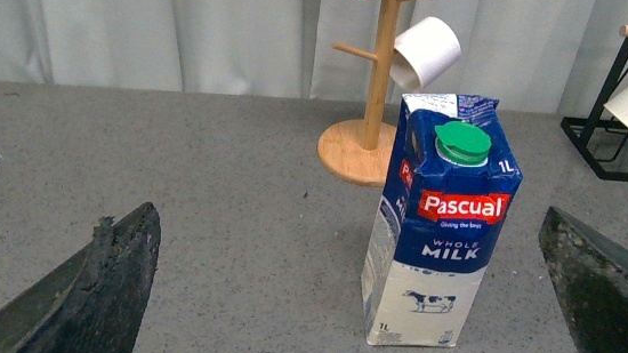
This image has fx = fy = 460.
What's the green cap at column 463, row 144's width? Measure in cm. 3.3 cm
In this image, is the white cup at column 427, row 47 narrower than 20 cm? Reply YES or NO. YES
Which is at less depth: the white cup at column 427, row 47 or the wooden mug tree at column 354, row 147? The white cup
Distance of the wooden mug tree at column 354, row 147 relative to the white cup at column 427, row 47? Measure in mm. 156 mm
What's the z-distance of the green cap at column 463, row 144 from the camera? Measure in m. 0.272 m
